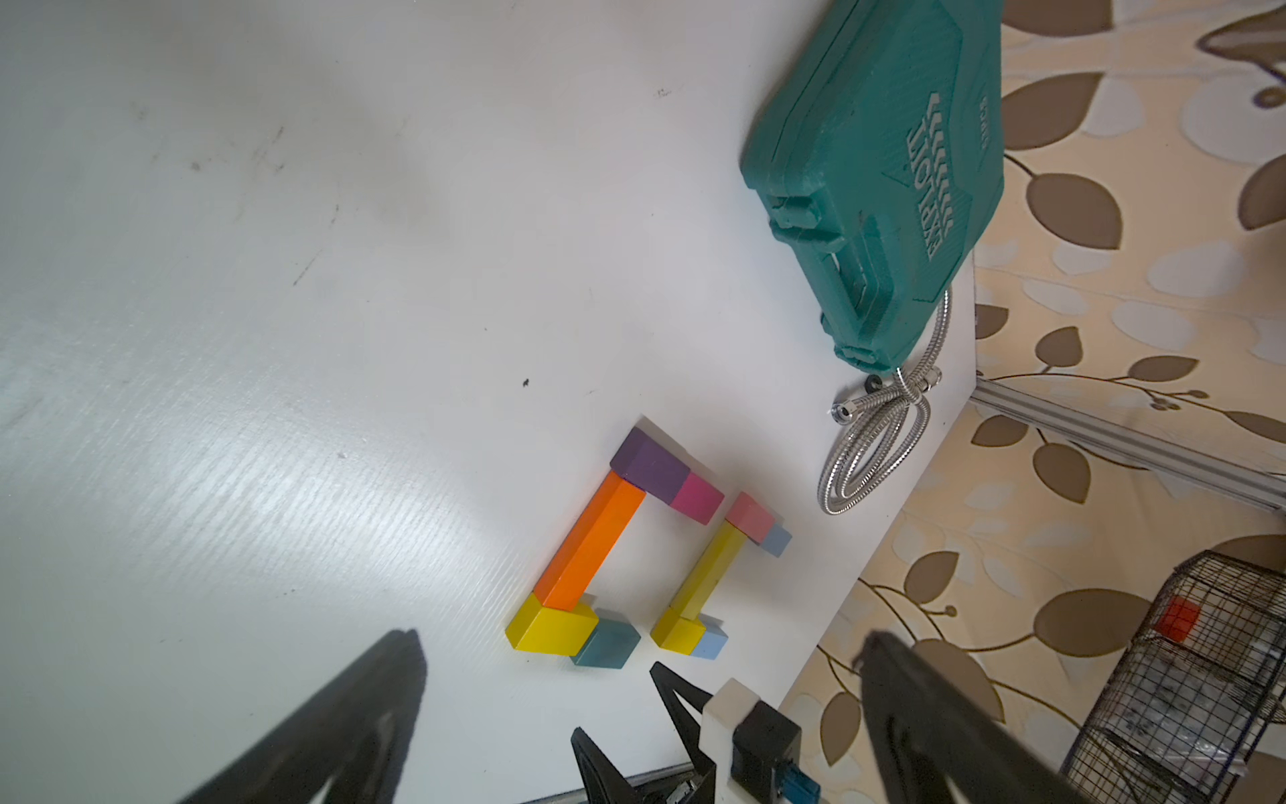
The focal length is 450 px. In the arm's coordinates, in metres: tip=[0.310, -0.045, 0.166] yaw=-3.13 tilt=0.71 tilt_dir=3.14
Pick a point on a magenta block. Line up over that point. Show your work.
Magenta block: pixel (698, 498)
Spot straight below the gripper: (418, 394)
Gap right in the image ≈ 0.167 m
Gap up in the image ≈ -0.128 m
Image right, in the arm's axes = (cos(yaw), sin(yaw)) = (cos(-3.13), sin(-3.13)) = (-1.000, -0.012)
Image up, in the arm's axes = (-sin(yaw), cos(yaw)) = (0.012, -1.000)
Move = gap right · image right + gap up · image up = 0.167 · (-1.000, -0.012) + (-0.128) · (0.012, -1.000) = (-0.169, 0.126) m
Goal = tip + move = (0.310, -0.045) + (-0.169, 0.126) = (0.141, 0.081) m
Length of the move = √((-0.169)² + 0.126²) = 0.211 m
Lined up to begin with (within 0.02 m)? 0.211 ≥ 0.02, so no
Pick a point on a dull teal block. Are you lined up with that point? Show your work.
Dull teal block: pixel (607, 644)
Spot straight below the gripper: (418, 394)
Gap right in the image ≈ 0.083 m
Gap up in the image ≈ -0.219 m
Image right, in the arm's axes = (cos(yaw), sin(yaw)) = (cos(-3.13), sin(-3.13)) = (-1.000, -0.012)
Image up, in the arm's axes = (-sin(yaw), cos(yaw)) = (0.012, -1.000)
Move = gap right · image right + gap up · image up = 0.083 · (-1.000, -0.012) + (-0.219) · (0.012, -1.000) = (-0.086, 0.218) m
Goal = tip + move = (0.310, -0.045) + (-0.086, 0.218) = (0.224, 0.173) m
Length of the move = √((-0.086)² + 0.218²) = 0.234 m
Lined up (within 0.02 m)? 0.234 ≥ 0.02, so no
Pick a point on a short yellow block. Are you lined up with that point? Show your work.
Short yellow block: pixel (549, 626)
Spot straight below the gripper: (418, 394)
Gap right in the image ≈ 0.040 m
Gap up in the image ≈ -0.165 m
Image right, in the arm's axes = (cos(yaw), sin(yaw)) = (cos(-3.13), sin(-3.13)) = (-1.000, -0.012)
Image up, in the arm's axes = (-sin(yaw), cos(yaw)) = (0.012, -1.000)
Move = gap right · image right + gap up · image up = 0.040 · (-1.000, -0.012) + (-0.165) · (0.012, -1.000) = (-0.042, 0.165) m
Goal = tip + move = (0.310, -0.045) + (-0.042, 0.165) = (0.268, 0.120) m
Length of the move = √((-0.042)² + 0.165²) = 0.170 m
Lined up (within 0.02 m)? 0.170 ≥ 0.02, so no
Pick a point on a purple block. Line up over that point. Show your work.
Purple block: pixel (650, 463)
Spot straight below the gripper: (418, 394)
Gap right in the image ≈ 0.120 m
Gap up in the image ≈ -0.078 m
Image right, in the arm's axes = (cos(yaw), sin(yaw)) = (cos(-3.13), sin(-3.13)) = (-1.000, -0.012)
Image up, in the arm's axes = (-sin(yaw), cos(yaw)) = (0.012, -1.000)
Move = gap right · image right + gap up · image up = 0.120 · (-1.000, -0.012) + (-0.078) · (0.012, -1.000) = (-0.121, 0.077) m
Goal = tip + move = (0.310, -0.045) + (-0.121, 0.077) = (0.189, 0.032) m
Length of the move = √((-0.121)² + 0.077²) = 0.143 m
Lined up to begin with (within 0.02 m)? 0.143 ≥ 0.02, so no
